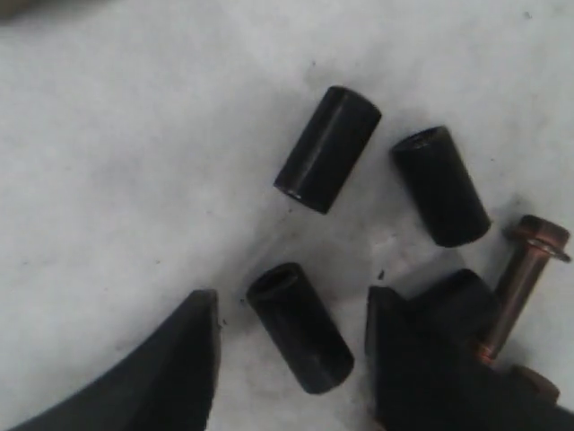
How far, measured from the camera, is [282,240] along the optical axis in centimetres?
14.1

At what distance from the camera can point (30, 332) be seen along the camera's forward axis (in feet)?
0.41

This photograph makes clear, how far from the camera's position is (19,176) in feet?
0.40

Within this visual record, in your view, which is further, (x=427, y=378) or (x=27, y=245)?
(x=27, y=245)

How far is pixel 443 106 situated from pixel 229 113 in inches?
2.85

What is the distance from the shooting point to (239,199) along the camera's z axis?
136mm

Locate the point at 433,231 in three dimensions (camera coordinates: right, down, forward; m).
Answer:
(0.047, 0.011, 0.144)

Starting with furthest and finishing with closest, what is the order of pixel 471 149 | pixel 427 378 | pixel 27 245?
1. pixel 471 149
2. pixel 27 245
3. pixel 427 378

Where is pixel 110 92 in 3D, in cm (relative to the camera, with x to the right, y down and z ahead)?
(-4.9, -2.9, 12.5)

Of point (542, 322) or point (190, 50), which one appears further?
point (542, 322)

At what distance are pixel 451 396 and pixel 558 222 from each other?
0.13 metres

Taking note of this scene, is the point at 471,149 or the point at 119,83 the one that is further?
the point at 471,149

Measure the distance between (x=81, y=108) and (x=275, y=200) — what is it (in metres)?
0.06

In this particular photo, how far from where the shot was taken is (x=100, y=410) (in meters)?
0.07

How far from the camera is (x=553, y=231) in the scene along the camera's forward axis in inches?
5.97

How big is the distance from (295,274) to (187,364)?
0.170 ft

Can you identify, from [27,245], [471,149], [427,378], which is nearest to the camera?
[427,378]

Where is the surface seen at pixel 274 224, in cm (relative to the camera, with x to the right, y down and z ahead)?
(-0.4, 0.9, 14.0)

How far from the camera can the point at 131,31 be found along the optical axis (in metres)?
0.12

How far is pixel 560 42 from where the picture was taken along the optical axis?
0.16 metres

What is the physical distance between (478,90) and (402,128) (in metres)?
0.03

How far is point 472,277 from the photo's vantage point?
144 mm

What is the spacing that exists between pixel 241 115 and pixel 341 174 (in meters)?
0.04
